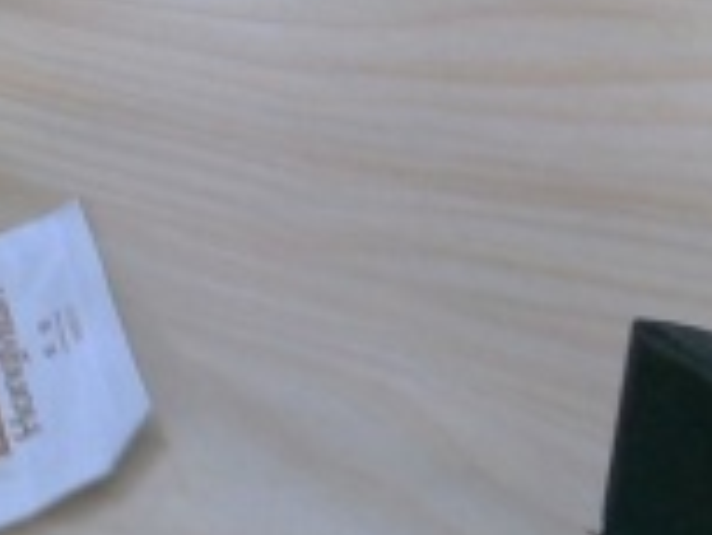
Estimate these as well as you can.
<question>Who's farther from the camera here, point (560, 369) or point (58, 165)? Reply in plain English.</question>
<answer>Depth comparison of point (560, 369) and point (58, 165): the farther is point (58, 165).</answer>
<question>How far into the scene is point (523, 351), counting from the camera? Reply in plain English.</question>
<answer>The distance between the camera and point (523, 351) comes out to 206 millimeters.</answer>
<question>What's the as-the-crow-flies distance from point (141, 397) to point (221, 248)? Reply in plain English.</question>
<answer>Straight-line distance, point (141, 397) to point (221, 248): 40 millimeters.</answer>
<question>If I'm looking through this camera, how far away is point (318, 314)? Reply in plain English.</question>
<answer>The camera sees point (318, 314) at a depth of 213 millimeters.</answer>
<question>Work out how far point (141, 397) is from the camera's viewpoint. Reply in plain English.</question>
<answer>Looking through the camera, point (141, 397) is about 201 millimeters away.</answer>
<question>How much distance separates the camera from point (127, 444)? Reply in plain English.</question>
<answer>From where the picture was taken, point (127, 444) is about 197 millimeters away.</answer>
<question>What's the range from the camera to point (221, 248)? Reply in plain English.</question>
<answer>The camera sees point (221, 248) at a depth of 224 millimeters.</answer>
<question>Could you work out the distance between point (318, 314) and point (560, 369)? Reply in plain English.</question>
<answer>A string stretched from point (318, 314) to point (560, 369) would measure 48 millimeters.</answer>
